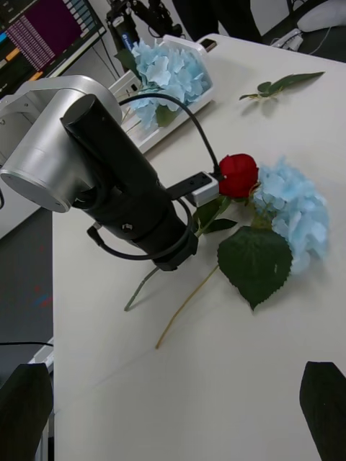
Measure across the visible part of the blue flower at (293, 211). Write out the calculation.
Actual size ≈ 13.0 cm
Edges: (267, 166), (321, 258)
Size in the image = sqrt((321 - 267)^2 + (258 - 166)^2) = 107 px
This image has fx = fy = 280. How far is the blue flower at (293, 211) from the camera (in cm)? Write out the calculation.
Depth = focal length * actual size / size in the image = 280 * 13.0 / 107 = 34.0 cm
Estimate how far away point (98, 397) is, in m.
0.399
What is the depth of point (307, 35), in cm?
201.3
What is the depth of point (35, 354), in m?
1.628
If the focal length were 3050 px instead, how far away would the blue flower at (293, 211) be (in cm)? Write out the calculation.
Depth = focal length * actual size / size in the image = 3050 * 13.0 / 107 = 370.6 cm
